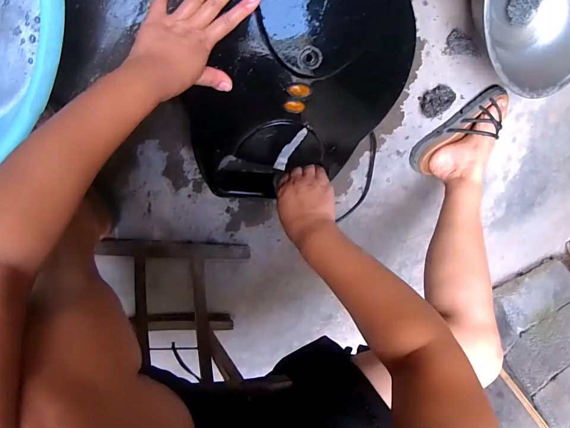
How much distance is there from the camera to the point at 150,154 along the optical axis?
1.785 ft

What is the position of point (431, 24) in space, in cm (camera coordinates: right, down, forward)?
(23.5, -32.3, 52.4)

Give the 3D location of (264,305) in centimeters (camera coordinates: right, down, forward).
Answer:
(-5.2, 21.3, 84.7)

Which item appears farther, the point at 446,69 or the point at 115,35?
the point at 446,69

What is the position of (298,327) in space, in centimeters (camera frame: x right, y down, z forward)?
(3.1, 29.6, 93.3)

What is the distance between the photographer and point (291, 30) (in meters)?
0.369

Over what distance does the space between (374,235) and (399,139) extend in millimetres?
241

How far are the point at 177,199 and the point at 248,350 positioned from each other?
1.675 ft

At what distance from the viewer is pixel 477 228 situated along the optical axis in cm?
55.7

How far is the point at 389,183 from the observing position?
0.714 meters

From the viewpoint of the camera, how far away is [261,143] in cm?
46.1

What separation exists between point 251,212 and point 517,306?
0.967 meters

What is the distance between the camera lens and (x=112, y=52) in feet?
1.410

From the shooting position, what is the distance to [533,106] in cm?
69.1

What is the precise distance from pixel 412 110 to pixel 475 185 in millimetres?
178

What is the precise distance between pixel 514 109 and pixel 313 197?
55.4 cm

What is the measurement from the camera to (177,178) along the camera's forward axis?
58.7 cm

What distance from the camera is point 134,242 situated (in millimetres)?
630

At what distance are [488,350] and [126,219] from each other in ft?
1.981
